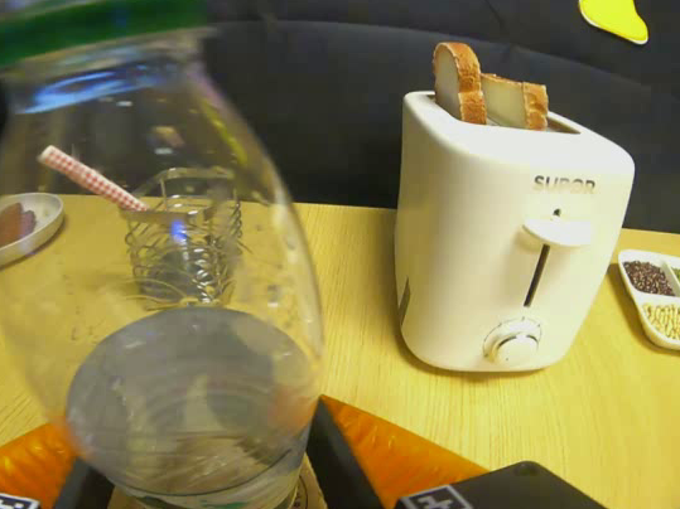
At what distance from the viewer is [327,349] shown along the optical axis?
26.1 centimetres

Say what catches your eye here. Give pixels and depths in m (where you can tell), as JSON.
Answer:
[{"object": "bench", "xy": [535, 413], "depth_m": 0.212}, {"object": "bottle", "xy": [157, 275]}]

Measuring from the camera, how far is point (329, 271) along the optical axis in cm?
34.0

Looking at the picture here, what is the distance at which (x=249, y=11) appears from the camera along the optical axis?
1.364ft

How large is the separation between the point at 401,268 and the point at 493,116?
14.1cm

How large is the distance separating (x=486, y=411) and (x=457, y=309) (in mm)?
74

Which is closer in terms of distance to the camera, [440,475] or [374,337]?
[440,475]

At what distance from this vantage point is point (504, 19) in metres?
0.41

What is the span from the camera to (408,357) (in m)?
0.26

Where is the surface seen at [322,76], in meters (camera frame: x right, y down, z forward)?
(-0.009, -0.247, 0.463)

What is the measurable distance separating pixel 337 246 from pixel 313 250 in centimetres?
2.3

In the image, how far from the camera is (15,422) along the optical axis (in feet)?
0.58

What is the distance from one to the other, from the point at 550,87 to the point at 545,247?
1.352ft

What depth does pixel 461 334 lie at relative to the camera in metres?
0.22

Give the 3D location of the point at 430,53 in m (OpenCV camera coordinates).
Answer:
(0.128, -0.272, 0.443)

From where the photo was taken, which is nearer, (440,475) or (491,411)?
(440,475)

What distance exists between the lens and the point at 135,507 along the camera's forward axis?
0.470 ft

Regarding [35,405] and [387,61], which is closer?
[35,405]
